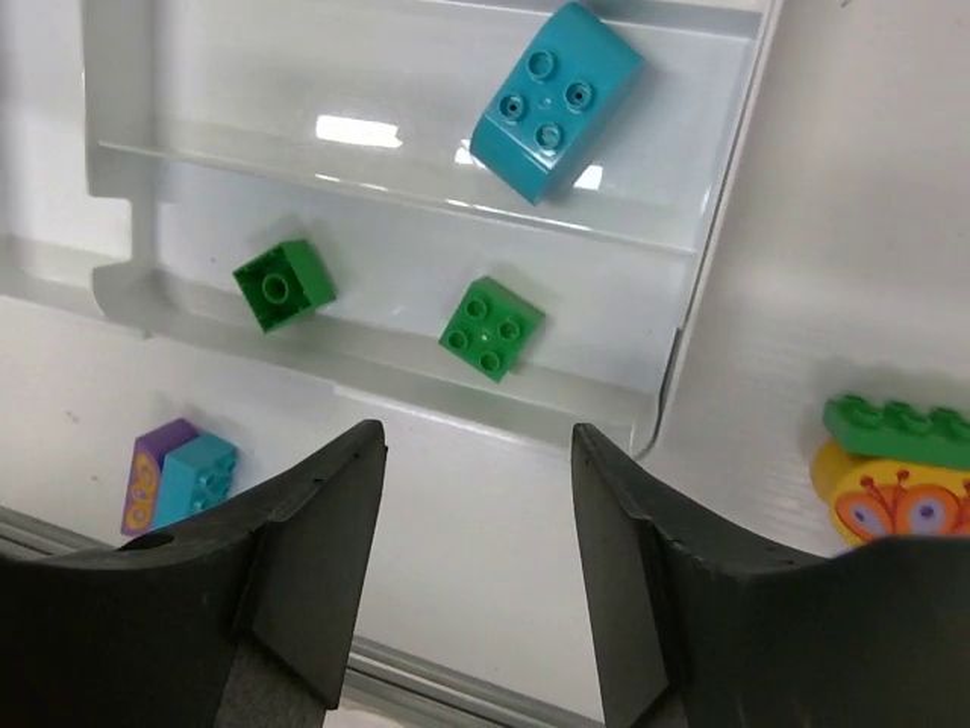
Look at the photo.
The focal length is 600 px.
<question>Compared with the cyan lego at 578,72, which side is the purple lego at 153,446 on in the image, left or right?</question>
<answer>left</answer>
<question>The purple lego at 153,446 is fixed in place; which horizontal direction should the green lego at 493,325 be shifted to reach it?</question>
<answer>left</answer>
<question>Given that the green brick at 894,431 won't move, must the green lego at 493,325 go left or right to reach it?</question>
<answer>right</answer>
<question>When the green brick at 894,431 is moved to the cyan lego at 578,72, is the motion up or down in the image?</question>
<answer>up</answer>
<question>To reach the cyan lego at 578,72, which vertical direction in the picture must the green lego at 493,325 travel?</question>
<answer>up</answer>
<question>Is the green lego at 493,325 too wide for a 70 mm grip?</question>
<answer>Nope</answer>
<question>Is the green brick at 894,431 supposed to come closer to the camera or go farther from the camera to get to the purple lego at 153,446?</question>
<answer>farther</answer>
